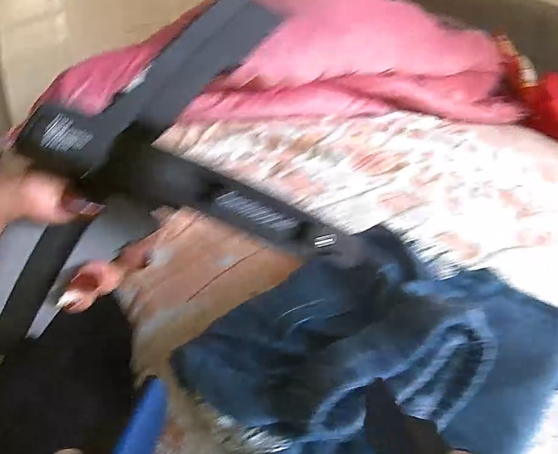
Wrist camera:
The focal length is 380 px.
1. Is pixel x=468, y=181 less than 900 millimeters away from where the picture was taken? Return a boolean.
true
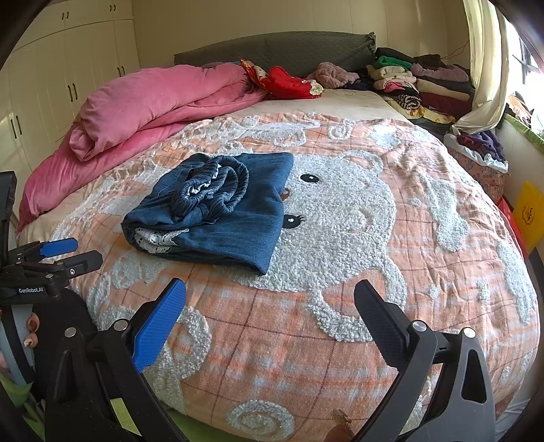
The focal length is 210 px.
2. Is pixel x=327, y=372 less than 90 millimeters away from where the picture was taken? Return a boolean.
false
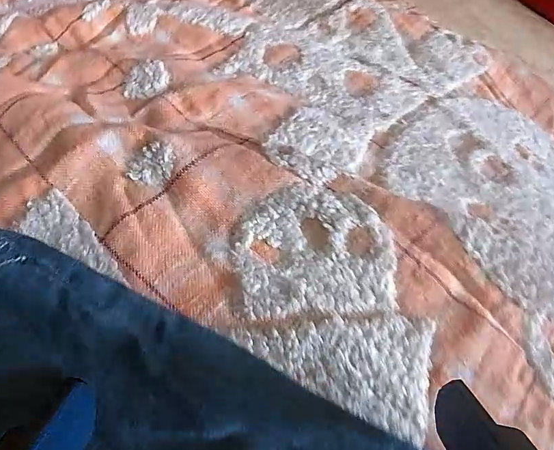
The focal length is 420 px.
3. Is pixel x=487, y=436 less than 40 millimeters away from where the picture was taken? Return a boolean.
false
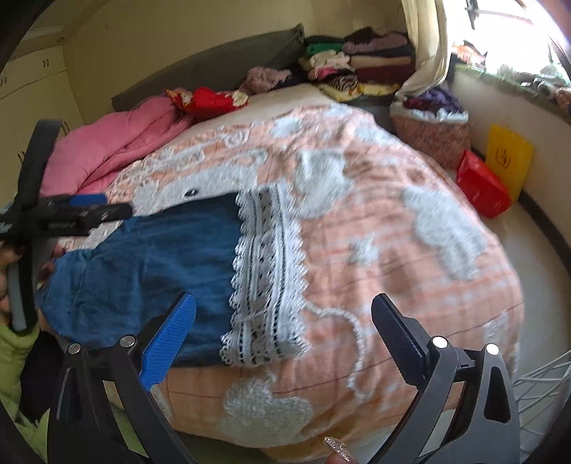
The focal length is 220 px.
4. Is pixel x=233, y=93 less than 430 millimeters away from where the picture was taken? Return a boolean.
false
